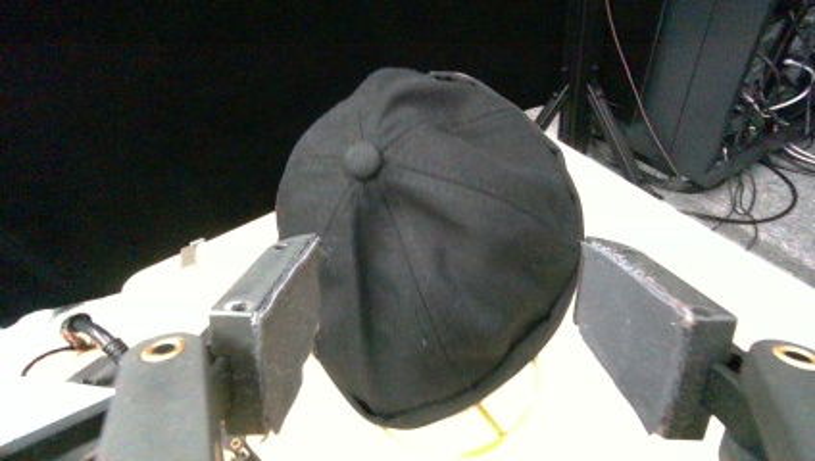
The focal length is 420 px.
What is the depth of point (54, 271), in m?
1.153
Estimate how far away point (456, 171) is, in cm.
17.6
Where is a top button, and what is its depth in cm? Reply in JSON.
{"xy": [362, 160], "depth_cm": 17.5}
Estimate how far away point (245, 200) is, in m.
1.264
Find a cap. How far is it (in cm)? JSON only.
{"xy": [443, 239], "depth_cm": 17.7}
